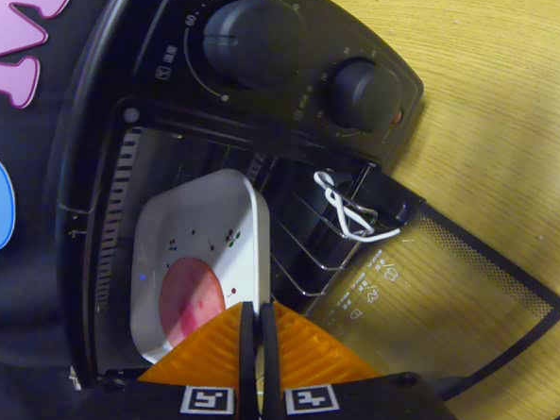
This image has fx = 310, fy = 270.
[request] What's the z-distance of the spot at pixel <87, 295> from the camera? Round it.
[reply] 13 cm
[request] What's the camera's distance to the spot at pixel <114, 159>? Round it.
[reply] 10 cm
[request] Out of the spot at pixel <59, 257> and the spot at pixel <188, 11>, which one is the farther away?
[reply] the spot at pixel <59, 257>
[request] need distance the spot at pixel <59, 257> to the spot at pixel <446, 315>
Round it.
[reply] 22 cm
[request] how far is the spot at pixel <87, 295> from the spot at pixel <114, 159> in real life
Round it.
[reply] 9 cm
[request] From this vantage point, how far off is the spot at pixel <339, 162>? Round it.
[reply] 17 cm
